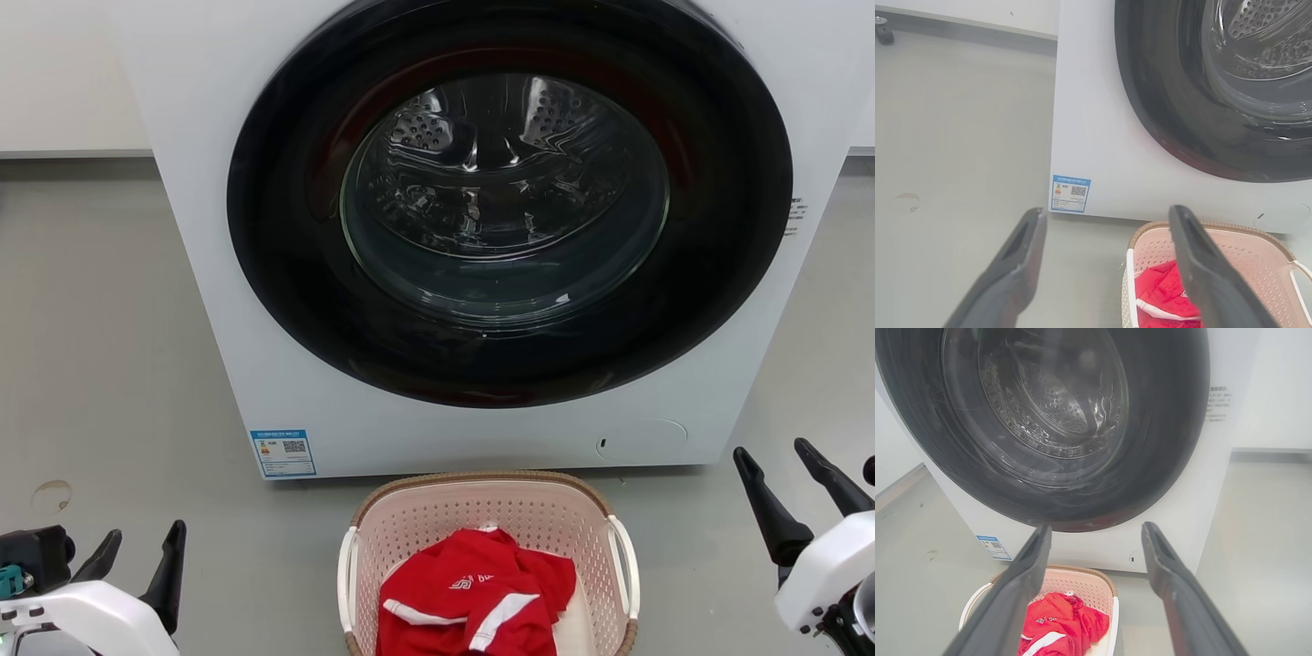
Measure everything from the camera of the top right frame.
How far does the camera sit from pixel (1121, 182) (cm)?
Answer: 56.5 cm from the camera.
what is distance of the basket @ (1275, 266) to the camera
Report lengths in cm.
Answer: It's 51.5 cm away.
Range to pixel (932, 189) (cm)?
Answer: Around 67.1 cm.
